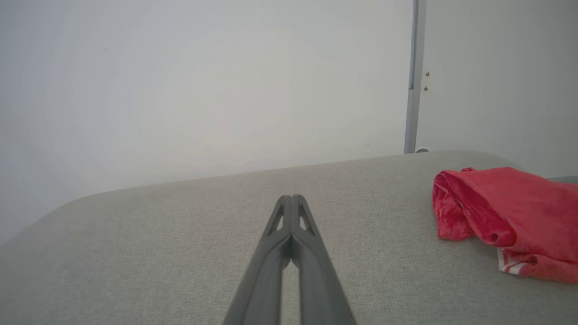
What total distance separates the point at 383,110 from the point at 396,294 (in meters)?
0.506

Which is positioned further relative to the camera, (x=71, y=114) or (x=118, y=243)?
(x=71, y=114)

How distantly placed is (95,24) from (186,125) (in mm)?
320

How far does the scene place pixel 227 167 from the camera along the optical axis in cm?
70.9

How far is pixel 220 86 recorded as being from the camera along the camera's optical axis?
0.599 metres

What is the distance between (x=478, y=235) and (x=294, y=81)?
0.499 meters

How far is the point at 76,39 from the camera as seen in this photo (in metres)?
0.541

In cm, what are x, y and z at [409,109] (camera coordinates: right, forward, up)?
(34.1, 61.6, 15.0)

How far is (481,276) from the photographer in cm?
20.9

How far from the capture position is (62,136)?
681 mm

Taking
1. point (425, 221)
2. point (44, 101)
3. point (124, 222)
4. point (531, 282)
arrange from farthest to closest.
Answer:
point (44, 101)
point (124, 222)
point (425, 221)
point (531, 282)

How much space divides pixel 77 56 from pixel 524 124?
128.0 cm

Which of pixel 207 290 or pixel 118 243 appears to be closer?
pixel 207 290

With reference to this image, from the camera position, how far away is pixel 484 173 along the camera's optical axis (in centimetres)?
27.6

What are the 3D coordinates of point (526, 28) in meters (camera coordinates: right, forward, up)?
(0.611, 0.526, 0.344)

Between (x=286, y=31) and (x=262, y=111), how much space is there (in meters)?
0.209

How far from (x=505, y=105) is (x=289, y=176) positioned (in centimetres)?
67.9

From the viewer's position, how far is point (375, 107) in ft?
1.988

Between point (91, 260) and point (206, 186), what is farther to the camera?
point (206, 186)

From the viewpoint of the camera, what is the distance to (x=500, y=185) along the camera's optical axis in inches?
10.02

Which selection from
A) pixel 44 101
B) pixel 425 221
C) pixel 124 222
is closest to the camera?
pixel 425 221

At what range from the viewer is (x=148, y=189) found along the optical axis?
53.5cm

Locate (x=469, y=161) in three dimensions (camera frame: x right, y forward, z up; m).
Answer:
(0.332, 0.398, 0.002)
